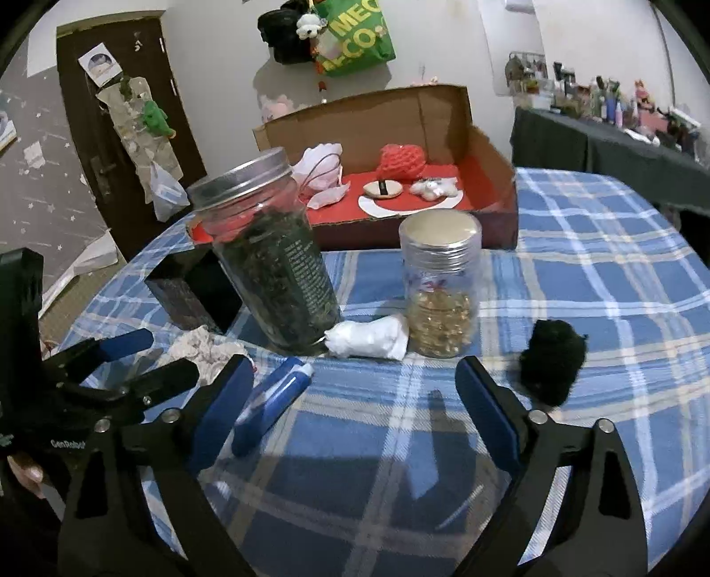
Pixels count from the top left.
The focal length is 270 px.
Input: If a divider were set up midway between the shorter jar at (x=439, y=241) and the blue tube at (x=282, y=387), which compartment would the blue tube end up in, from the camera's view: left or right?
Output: Left
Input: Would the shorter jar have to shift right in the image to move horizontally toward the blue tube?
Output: No
